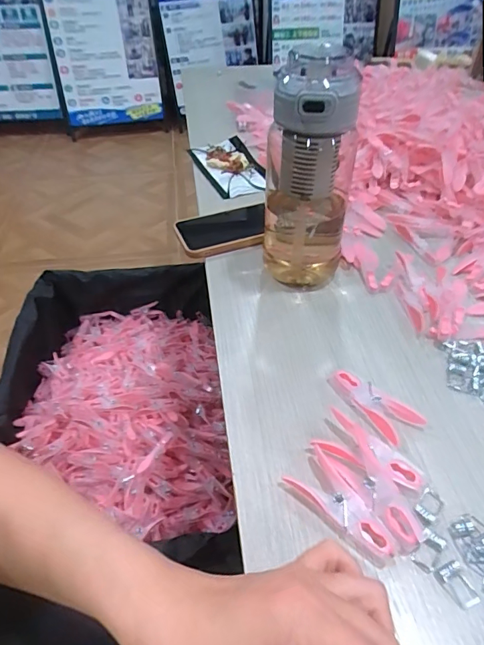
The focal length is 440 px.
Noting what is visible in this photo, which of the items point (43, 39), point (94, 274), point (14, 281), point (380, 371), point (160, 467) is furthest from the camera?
point (43, 39)

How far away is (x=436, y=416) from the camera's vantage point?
1.140ft

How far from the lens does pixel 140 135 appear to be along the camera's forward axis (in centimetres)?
241.6

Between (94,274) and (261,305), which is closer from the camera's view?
(261,305)

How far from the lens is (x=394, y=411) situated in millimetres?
336

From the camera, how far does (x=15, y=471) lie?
29.6cm

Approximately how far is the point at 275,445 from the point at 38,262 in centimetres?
166.9

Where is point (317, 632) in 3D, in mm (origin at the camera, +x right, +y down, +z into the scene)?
(32, 132, 185)

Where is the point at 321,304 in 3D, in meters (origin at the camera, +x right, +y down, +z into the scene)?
(0.081, -0.019, 0.445)

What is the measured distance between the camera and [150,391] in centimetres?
77.7

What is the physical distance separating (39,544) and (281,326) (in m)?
0.262

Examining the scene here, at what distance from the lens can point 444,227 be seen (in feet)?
1.700

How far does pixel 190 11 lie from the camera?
79.25 inches

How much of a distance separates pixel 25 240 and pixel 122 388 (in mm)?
1343

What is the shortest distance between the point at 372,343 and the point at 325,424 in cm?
10.4

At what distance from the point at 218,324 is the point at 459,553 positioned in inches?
10.61

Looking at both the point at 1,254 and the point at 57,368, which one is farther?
the point at 1,254

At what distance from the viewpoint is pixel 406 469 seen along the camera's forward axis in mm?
305

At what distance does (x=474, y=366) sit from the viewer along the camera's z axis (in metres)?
0.372

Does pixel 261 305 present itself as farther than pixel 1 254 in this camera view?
No

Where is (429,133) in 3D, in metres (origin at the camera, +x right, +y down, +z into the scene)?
(0.253, -0.255, 0.588)

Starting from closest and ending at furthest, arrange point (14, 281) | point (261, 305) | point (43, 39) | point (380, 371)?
point (380, 371), point (261, 305), point (14, 281), point (43, 39)

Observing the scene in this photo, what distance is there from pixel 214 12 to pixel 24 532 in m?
2.313
